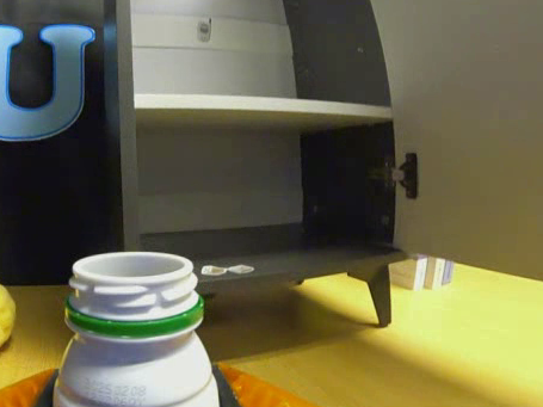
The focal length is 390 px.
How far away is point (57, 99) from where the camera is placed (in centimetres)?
63.8

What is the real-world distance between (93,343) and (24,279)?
702mm

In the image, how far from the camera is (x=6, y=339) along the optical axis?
35.3cm

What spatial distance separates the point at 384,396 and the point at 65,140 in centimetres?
71.6

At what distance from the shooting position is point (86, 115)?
67.1 centimetres

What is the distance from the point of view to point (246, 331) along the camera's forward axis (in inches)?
19.86

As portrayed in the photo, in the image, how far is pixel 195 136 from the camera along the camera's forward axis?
602 millimetres

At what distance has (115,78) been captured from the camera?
1.086 feet

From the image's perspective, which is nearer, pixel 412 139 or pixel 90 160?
pixel 412 139

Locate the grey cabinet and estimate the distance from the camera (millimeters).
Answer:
(248, 109), 363 millimeters

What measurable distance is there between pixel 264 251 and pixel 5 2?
30.11 inches

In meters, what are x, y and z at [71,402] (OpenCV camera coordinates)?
(-0.050, 0.065, 0.082)

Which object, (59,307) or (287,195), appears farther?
(287,195)

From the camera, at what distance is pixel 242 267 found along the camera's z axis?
40.4cm

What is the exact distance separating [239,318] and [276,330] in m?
0.067

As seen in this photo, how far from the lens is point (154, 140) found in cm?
57.1

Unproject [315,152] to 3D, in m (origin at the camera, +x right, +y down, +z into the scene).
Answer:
(0.079, -0.098, 0.656)

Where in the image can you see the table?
(483, 365)
